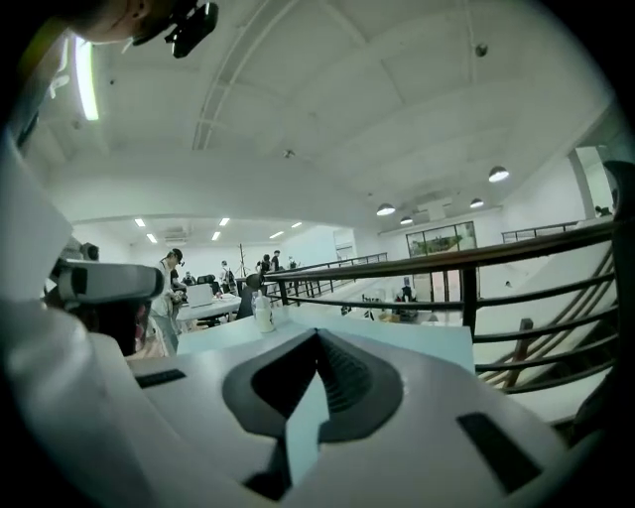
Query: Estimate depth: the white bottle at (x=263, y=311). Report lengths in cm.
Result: 70.7 cm
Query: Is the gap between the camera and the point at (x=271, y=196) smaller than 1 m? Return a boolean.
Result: false
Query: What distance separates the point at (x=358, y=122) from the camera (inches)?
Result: 91.5 in
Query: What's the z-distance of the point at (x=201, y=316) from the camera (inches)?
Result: 50.2 in
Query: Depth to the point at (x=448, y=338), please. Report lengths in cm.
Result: 36.1 cm
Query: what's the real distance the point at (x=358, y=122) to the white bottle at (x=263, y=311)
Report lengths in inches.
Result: 136.0 in
